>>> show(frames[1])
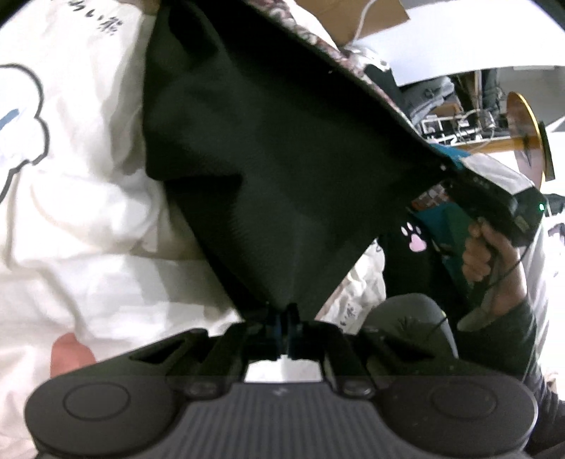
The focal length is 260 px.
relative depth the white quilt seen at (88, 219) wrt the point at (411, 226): -40 centimetres
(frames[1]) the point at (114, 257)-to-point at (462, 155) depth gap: 38 centimetres
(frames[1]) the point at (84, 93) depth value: 13 centimetres
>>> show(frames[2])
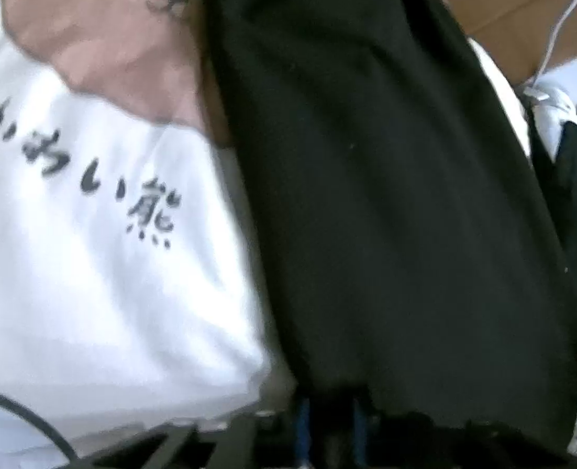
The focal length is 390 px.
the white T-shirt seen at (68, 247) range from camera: 12 centimetres
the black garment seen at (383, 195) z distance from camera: 19 centimetres
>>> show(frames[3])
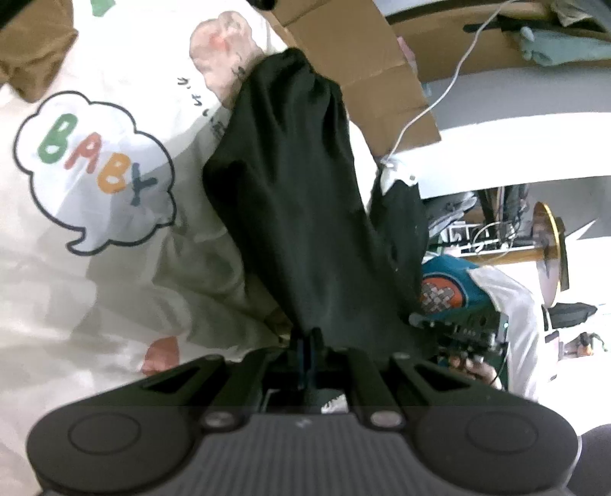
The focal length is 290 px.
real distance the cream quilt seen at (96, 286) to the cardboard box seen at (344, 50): 64 centimetres
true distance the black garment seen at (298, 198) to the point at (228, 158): 10 centimetres
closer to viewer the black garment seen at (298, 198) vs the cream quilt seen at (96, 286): The cream quilt
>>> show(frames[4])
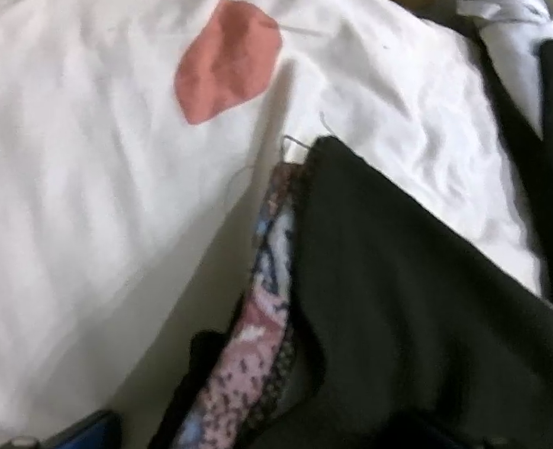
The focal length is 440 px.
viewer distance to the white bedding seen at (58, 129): 15 centimetres
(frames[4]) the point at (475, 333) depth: 17 centimetres
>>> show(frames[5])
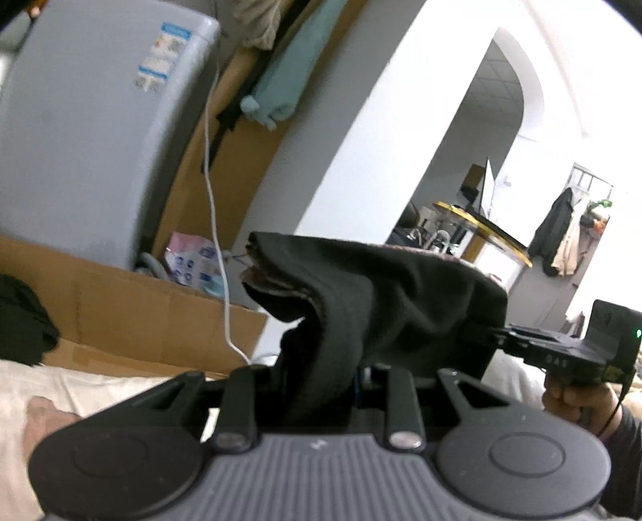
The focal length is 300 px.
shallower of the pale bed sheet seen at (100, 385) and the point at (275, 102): The pale bed sheet seen at (100, 385)
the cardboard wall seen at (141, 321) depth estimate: 56 centimetres
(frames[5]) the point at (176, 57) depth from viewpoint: 39 centimetres
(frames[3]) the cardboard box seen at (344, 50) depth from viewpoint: 49 centimetres
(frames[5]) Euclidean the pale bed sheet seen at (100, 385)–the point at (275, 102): 75 centimetres
